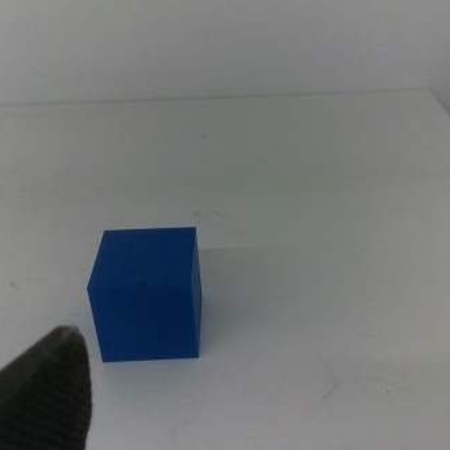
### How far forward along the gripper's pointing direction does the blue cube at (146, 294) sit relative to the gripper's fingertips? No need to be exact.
Roughly 16 cm ahead of the tips.

